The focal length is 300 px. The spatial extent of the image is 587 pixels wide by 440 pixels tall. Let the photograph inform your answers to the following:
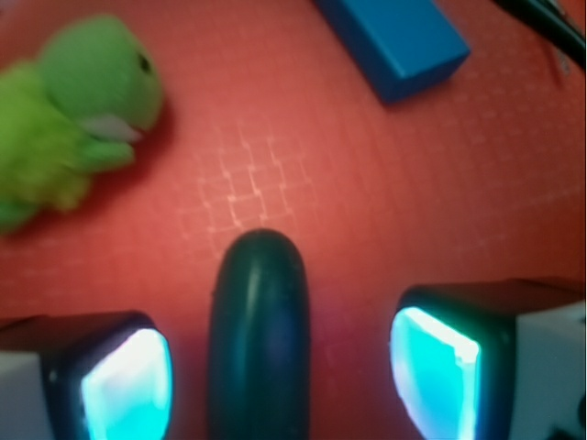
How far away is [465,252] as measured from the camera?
9.7 centimetres

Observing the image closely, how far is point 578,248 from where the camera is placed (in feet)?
0.321

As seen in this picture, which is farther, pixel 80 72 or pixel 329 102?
pixel 329 102

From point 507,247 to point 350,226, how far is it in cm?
5.4

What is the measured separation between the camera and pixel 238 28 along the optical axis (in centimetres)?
11.2

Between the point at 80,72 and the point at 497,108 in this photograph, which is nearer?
the point at 80,72

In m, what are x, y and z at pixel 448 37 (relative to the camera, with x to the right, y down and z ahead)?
(0.056, -0.061, 0.093)

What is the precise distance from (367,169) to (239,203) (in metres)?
0.044

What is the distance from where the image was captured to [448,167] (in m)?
0.102

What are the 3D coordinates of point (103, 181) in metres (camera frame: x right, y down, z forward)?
(-0.060, -0.015, 0.100)

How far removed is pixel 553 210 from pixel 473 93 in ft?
0.168

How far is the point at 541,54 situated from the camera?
0.366ft

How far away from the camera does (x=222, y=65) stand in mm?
109

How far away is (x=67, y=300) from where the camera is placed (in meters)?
0.094

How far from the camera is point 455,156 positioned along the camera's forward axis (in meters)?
0.103

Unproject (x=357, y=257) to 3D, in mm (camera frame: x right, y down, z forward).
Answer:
(25, 10, 97)

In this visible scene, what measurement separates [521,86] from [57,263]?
18.1cm

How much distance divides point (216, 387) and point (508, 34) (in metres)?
0.167

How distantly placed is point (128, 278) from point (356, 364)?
7.6 cm

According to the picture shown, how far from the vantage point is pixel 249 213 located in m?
0.099
